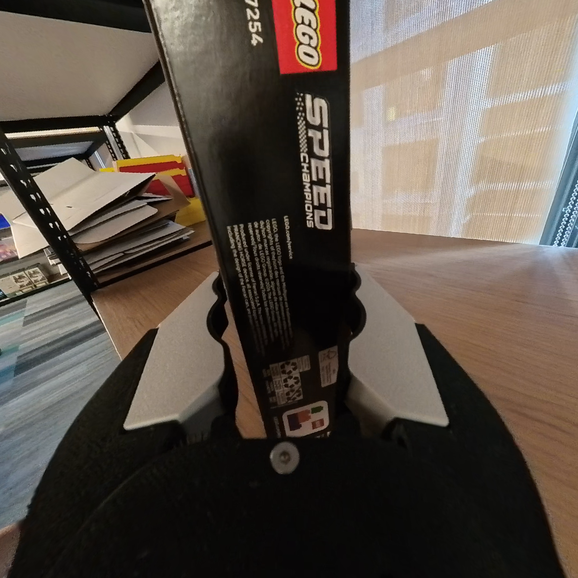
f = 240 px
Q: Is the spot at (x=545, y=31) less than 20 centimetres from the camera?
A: No
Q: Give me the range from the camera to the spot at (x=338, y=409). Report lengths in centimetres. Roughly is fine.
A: 14 centimetres
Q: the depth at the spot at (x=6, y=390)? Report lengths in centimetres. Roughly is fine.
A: 218 centimetres
